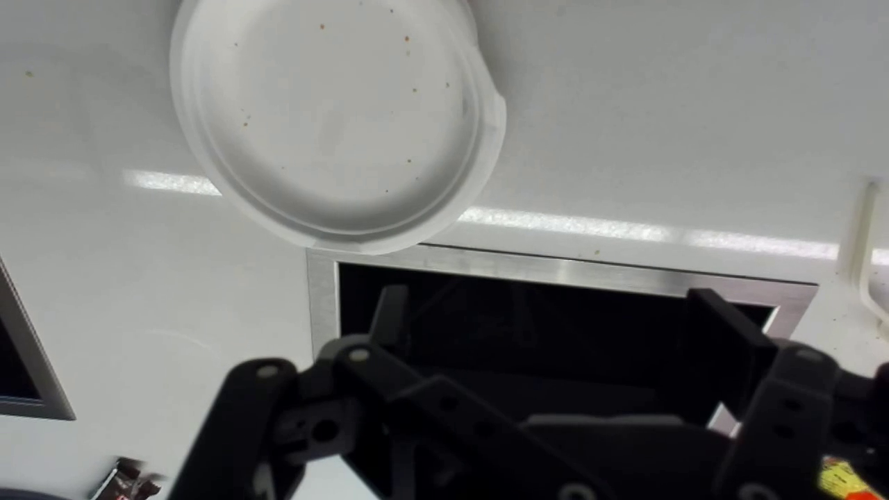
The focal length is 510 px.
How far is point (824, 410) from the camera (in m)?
0.091
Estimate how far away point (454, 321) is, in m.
0.314
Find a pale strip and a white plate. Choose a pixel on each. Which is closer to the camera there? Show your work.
Pale strip: pixel (867, 242), depth ≈ 26.6 cm
White plate: pixel (327, 89), depth ≈ 23.9 cm
Depths: 23.9 < 26.6
Answer: white plate
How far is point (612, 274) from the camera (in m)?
0.288
